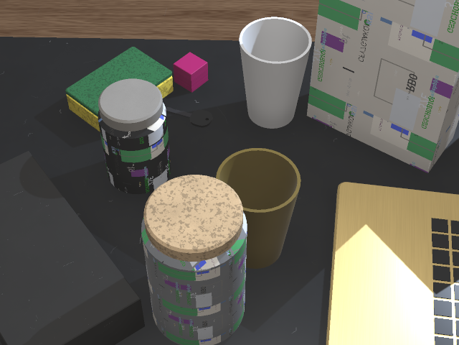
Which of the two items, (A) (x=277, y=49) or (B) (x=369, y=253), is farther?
(A) (x=277, y=49)

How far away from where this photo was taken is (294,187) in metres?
0.70

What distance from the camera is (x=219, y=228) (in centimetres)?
59.6

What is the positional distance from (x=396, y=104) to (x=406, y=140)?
46 millimetres

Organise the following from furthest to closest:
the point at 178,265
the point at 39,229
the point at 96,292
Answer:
1. the point at 39,229
2. the point at 96,292
3. the point at 178,265

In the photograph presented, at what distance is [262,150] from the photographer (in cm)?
71.1

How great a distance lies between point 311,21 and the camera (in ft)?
7.58

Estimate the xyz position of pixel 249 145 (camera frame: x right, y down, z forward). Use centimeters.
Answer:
(2.2, -3.0, 85.4)

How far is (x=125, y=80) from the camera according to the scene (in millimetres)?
762

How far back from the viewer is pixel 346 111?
0.84 metres

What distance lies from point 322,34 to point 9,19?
1.73m

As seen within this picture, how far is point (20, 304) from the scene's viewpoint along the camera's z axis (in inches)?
26.21

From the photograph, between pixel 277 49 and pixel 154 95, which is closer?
pixel 154 95

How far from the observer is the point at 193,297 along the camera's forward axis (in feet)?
2.04

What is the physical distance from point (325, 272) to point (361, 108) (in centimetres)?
18.8

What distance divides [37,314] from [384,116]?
40.1 cm

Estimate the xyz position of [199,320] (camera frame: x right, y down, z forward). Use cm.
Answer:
(-2.5, 12.3, 65.0)
